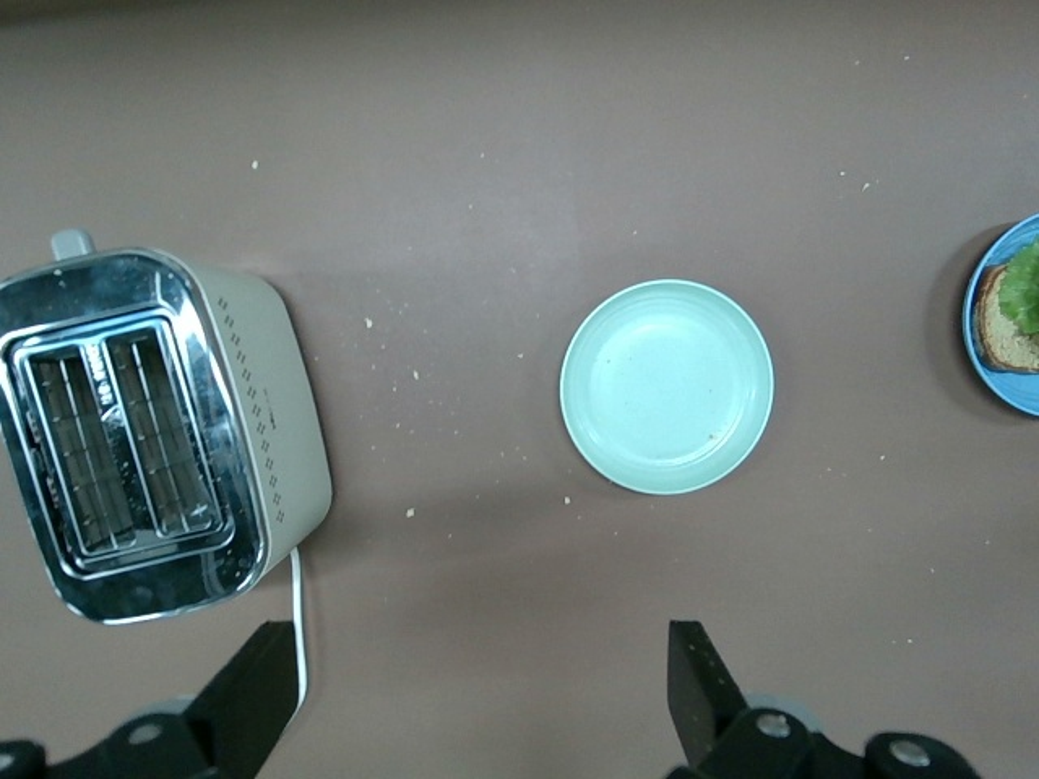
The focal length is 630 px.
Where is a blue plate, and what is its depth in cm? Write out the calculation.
Pixel: (666, 382)
Edges: (590, 463), (743, 311)
Size in the image = sqrt((743 - 590)^2 + (463 - 311)^2) = 216 px
Actual size ≈ 19.9 cm
Distance from the camera = focal length * actual size / size in the image = 630 * 19.9 / 216 = 58.0 cm
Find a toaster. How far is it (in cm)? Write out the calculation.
Pixel: (159, 414)
Edges: (111, 250), (212, 603)
Size in the image = sqrt((212 - 111)^2 + (603 - 250)^2) = 367 px
Actual size ≈ 24.2 cm
Distance from the camera = focal length * actual size / size in the image = 630 * 24.2 / 367 = 41.5 cm
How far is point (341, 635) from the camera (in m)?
0.615
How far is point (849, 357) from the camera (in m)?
0.602
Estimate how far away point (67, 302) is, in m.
0.401
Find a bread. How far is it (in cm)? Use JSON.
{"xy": [1008, 349], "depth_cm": 57.9}
